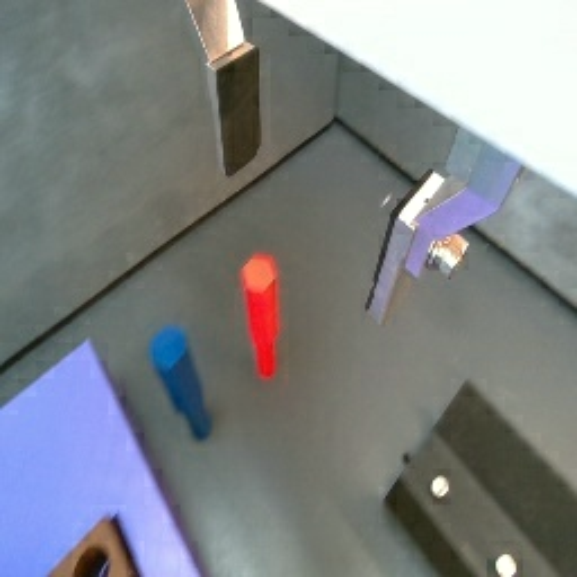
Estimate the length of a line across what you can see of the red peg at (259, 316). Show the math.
Real size: about 2.1 cm
Edges: (249, 317), (278, 315)
Size in pixels = sqrt((278 - 249)^2 + (317 - 315)^2) = 29 px
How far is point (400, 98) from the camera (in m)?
0.416
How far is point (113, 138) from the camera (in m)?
0.339
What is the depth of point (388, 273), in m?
0.115
